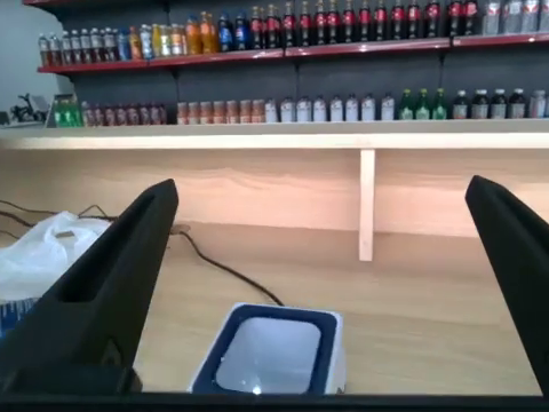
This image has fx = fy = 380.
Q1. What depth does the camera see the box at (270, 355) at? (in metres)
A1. That's 0.307 m.

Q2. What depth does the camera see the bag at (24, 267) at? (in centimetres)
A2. About 51.4 cm from the camera.

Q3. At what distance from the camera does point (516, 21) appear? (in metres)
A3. The camera is 1.633 m from point (516, 21).

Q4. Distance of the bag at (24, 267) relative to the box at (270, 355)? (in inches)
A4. Estimated: 15.4 in.

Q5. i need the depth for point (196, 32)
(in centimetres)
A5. Close to 211.0 cm.

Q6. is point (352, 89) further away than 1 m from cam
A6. yes

